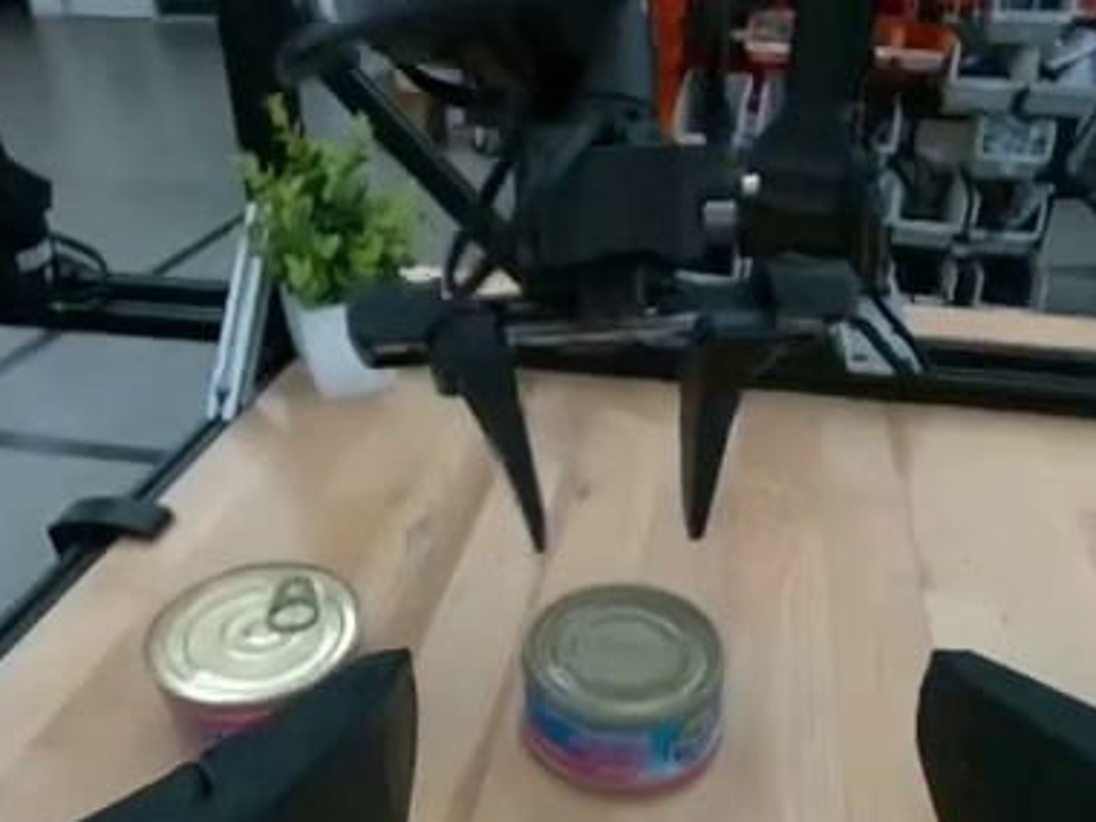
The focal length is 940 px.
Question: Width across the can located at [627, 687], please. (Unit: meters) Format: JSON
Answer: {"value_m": 0.076}

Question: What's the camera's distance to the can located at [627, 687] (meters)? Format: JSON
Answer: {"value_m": 0.348}

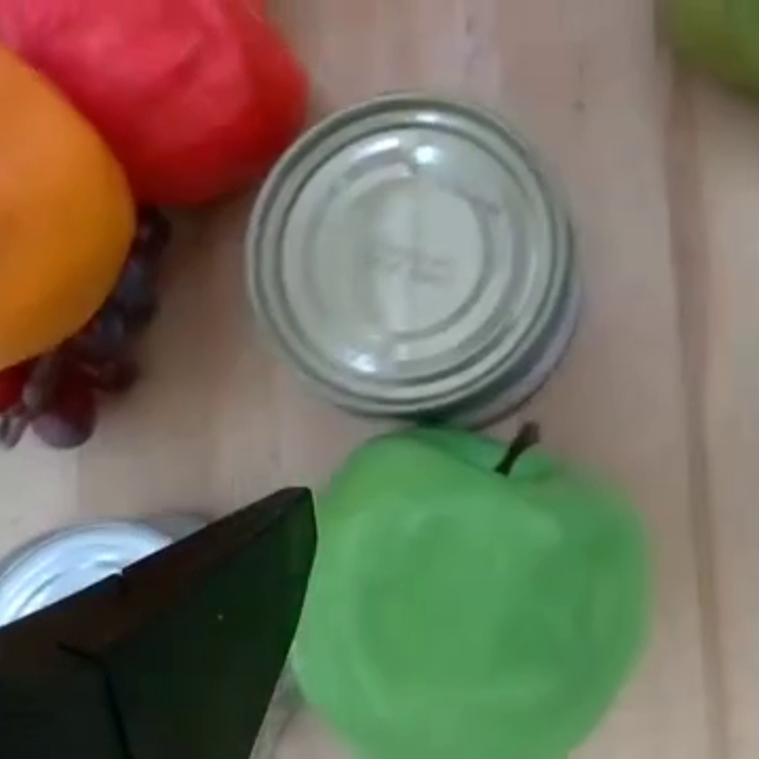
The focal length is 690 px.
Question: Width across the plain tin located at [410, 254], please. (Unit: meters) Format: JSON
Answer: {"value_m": 0.080}

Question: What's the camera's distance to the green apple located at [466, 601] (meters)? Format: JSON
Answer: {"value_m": 0.134}

